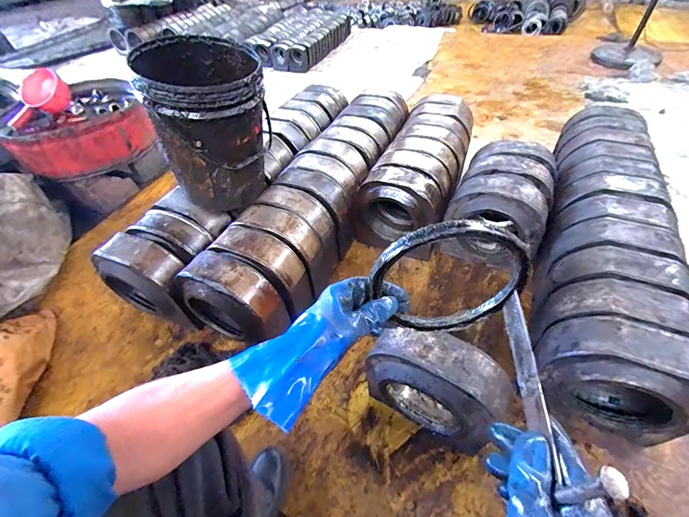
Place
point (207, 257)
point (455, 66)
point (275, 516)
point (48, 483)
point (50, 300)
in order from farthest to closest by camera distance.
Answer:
1. point (455, 66)
2. point (50, 300)
3. point (207, 257)
4. point (275, 516)
5. point (48, 483)

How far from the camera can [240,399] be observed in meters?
0.37

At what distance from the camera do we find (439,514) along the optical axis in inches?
27.05

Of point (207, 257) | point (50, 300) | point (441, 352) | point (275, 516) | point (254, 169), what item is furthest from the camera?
point (50, 300)

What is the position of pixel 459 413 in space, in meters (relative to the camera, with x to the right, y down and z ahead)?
(0.215, 0.289, 0.597)

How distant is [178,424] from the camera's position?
34.0 centimetres

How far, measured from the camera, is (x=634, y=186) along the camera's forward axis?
877 millimetres

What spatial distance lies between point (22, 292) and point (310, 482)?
103.5 centimetres

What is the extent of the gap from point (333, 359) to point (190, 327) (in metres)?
0.80

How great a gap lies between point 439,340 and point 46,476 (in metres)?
0.57

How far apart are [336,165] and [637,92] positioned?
1.90 meters

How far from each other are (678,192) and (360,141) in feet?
4.30

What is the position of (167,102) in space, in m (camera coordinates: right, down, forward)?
(-0.376, -0.333, 0.703)

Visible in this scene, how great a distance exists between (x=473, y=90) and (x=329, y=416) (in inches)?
82.47

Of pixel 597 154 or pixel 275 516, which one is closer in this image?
pixel 275 516

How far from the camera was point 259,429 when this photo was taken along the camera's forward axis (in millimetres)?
819

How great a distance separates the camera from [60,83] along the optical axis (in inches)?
49.30

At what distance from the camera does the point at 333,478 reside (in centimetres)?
74.1

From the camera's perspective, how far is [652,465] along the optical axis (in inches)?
28.24

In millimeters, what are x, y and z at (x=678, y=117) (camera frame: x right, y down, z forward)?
(1694, -713, 1620)

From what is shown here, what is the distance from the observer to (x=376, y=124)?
1302mm

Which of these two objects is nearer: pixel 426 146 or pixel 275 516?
pixel 275 516

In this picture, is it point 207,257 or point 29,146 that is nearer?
point 207,257
